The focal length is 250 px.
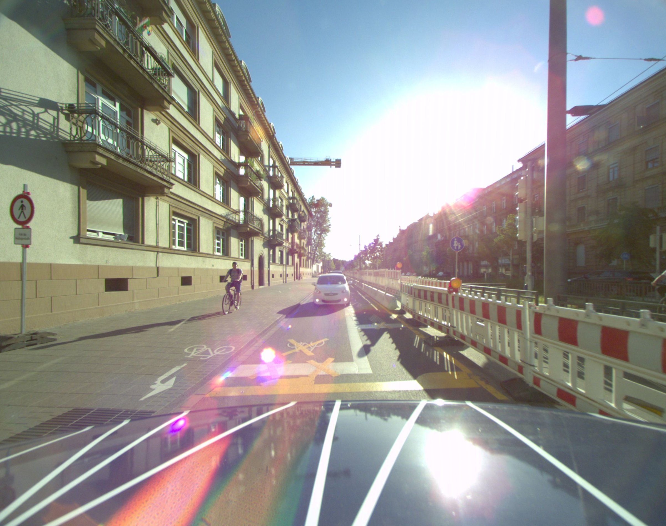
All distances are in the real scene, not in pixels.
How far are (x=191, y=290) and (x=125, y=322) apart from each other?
4608 mm

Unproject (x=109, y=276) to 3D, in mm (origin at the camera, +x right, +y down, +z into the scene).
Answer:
(-6881, 436, 7957)

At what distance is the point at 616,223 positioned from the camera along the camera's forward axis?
69.2 feet

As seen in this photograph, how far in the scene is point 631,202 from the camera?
20.7m

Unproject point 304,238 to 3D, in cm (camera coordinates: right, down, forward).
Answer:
(-515, -447, 4684)

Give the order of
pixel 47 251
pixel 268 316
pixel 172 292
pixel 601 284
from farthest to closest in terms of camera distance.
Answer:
1. pixel 601 284
2. pixel 172 292
3. pixel 268 316
4. pixel 47 251

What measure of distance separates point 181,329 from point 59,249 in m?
3.57

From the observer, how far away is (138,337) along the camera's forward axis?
6.10m

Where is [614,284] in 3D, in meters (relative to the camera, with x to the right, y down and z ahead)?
(13.42, 1.05, 11.69)

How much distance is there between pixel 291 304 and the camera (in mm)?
12271

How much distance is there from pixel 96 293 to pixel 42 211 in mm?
2483

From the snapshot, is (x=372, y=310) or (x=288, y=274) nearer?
(x=372, y=310)

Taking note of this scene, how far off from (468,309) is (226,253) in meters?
15.2

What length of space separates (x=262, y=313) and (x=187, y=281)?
5055 mm

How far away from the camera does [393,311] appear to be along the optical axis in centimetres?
948

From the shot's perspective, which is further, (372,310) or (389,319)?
(372,310)

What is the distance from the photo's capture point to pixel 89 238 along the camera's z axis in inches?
300

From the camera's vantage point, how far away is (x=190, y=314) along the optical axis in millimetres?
9185

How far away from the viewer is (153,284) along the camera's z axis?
9.76 meters

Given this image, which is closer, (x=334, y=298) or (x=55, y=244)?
(x=55, y=244)

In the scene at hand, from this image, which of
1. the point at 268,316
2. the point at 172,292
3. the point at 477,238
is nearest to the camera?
the point at 268,316

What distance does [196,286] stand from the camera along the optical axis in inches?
495

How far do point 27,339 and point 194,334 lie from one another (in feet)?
9.22
